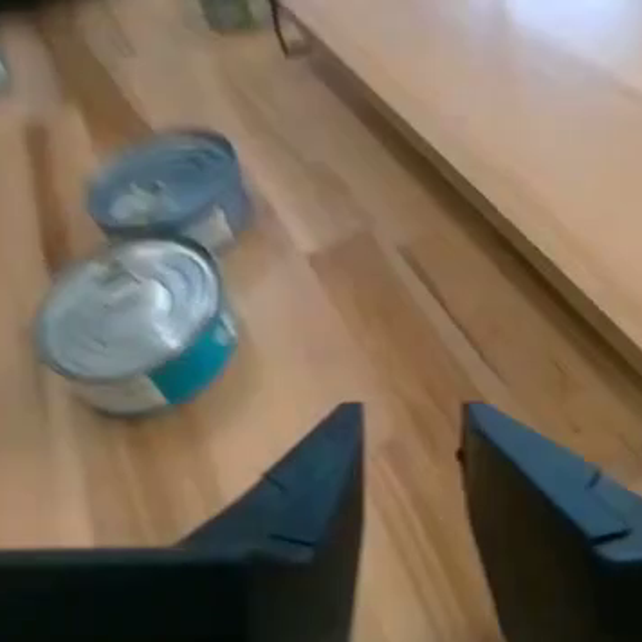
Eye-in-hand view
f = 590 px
Q1. With the least rotation, the arm should get the wooden board @ (x=628, y=118) off the edge of the image. Should the camera yaw left or right?
A1. left

Q2. Which way should the wooden board @ (x=628, y=118) slide to get closer to the centre of the photo, left or right?
A2. left

Q3. Pushed sideways the short way to the frame's border, which border does the silver-lidded tin @ (x=134, y=321) hit, left or right?
A3. left

